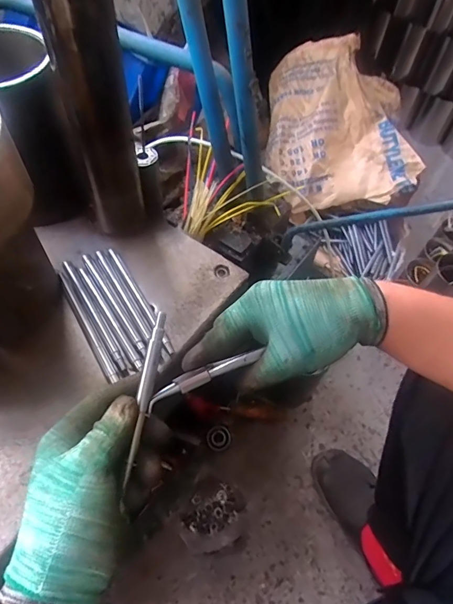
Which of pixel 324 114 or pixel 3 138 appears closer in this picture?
pixel 3 138

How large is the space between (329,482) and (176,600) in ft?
1.077

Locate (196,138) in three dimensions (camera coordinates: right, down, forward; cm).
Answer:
(-4.6, -25.4, 63.8)

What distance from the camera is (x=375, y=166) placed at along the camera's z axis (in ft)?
3.208

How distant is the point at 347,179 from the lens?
985 millimetres

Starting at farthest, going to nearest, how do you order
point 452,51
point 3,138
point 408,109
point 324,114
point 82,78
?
point 408,109
point 452,51
point 324,114
point 82,78
point 3,138

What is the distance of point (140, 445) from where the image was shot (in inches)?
12.47

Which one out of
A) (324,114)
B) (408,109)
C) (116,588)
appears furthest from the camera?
(408,109)

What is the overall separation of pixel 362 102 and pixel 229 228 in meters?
0.542

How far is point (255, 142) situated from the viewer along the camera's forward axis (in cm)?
57.1

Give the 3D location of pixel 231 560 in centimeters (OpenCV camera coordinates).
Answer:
(0.9, 45.7, 72.6)

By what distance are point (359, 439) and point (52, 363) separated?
66.3cm

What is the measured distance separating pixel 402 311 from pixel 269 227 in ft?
1.276

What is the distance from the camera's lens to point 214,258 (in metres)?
0.529

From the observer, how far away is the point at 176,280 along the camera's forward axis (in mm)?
506

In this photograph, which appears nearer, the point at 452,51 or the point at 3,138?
the point at 3,138

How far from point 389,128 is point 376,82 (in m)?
0.160

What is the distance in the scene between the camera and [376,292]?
31.9cm

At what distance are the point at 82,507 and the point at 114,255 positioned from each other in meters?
0.319

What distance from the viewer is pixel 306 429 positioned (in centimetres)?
85.8

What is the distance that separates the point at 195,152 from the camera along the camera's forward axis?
637 millimetres

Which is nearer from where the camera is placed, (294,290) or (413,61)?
(294,290)

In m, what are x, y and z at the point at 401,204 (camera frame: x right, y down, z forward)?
(0.424, -0.237, 0.998)
